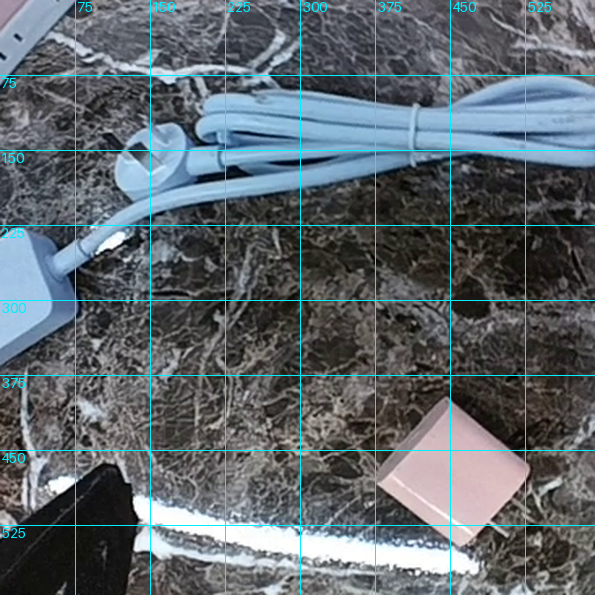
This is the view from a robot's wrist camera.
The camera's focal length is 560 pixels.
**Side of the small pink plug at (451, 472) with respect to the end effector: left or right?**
Hmm, right.

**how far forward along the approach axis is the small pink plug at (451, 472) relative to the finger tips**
About 0.068 metres, forward only.

